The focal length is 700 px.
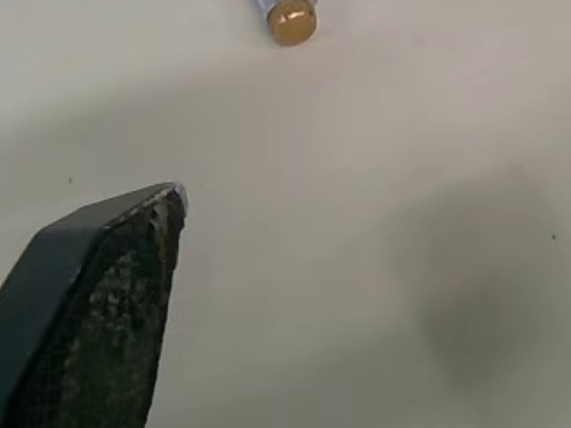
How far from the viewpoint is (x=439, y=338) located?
0.463 feet

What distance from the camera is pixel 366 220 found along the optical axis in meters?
0.154

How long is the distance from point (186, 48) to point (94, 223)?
11.1cm

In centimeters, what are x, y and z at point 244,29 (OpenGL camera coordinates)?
(-1.1, 5.0, -18.5)

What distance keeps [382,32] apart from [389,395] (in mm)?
96

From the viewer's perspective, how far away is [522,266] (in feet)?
0.485

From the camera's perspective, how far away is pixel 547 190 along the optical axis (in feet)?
0.515

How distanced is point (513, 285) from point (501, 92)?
0.177 feet

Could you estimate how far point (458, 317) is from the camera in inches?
5.64

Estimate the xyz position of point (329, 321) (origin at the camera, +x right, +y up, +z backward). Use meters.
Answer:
(0.009, -0.021, -0.143)

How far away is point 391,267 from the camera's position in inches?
5.85

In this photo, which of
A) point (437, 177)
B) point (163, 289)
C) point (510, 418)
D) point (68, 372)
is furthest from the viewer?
point (437, 177)

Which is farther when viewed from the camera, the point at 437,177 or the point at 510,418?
the point at 437,177

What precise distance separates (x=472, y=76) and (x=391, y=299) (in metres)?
0.067

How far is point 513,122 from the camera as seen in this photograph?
0.549 ft

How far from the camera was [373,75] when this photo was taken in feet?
0.579

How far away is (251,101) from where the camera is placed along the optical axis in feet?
0.567

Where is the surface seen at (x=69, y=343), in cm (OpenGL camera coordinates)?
(-2.0, -1.2, -6.8)

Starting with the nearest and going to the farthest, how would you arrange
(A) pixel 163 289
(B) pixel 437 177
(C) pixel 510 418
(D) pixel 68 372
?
1. (D) pixel 68 372
2. (A) pixel 163 289
3. (C) pixel 510 418
4. (B) pixel 437 177

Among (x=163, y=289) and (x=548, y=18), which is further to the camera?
(x=548, y=18)

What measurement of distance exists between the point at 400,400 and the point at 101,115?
0.313 ft

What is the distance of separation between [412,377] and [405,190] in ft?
0.139

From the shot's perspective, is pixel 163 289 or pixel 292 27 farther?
pixel 292 27
